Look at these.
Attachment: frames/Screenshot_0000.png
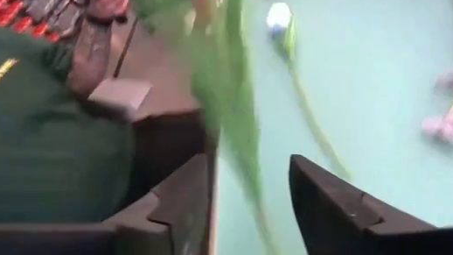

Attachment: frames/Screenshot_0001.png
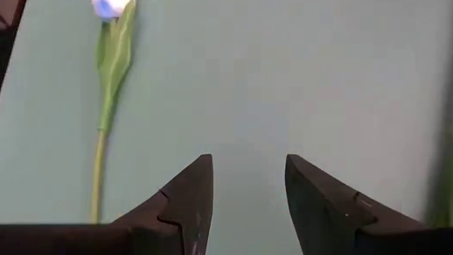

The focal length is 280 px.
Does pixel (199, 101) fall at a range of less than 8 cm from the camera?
no
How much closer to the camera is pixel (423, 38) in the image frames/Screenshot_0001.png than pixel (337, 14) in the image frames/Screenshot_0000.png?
28.5 cm
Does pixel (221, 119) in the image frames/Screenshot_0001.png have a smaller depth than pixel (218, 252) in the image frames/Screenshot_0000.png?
yes
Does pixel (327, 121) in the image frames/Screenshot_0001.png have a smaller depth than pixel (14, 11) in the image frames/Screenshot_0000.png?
yes
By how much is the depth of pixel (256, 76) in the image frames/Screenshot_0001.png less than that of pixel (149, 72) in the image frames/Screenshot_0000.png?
210.9 cm
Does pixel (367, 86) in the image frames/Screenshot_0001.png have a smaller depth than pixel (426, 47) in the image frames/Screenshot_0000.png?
yes
